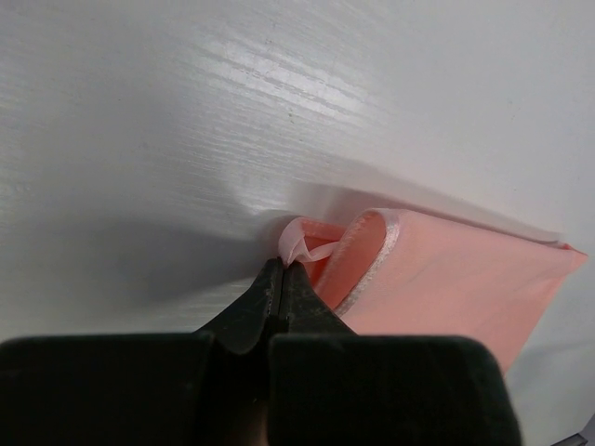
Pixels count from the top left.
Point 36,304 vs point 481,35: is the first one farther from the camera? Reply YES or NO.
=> NO
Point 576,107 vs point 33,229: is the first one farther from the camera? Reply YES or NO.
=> YES
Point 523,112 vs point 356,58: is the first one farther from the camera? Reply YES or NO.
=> YES
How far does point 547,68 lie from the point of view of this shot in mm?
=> roughly 182 millimetres
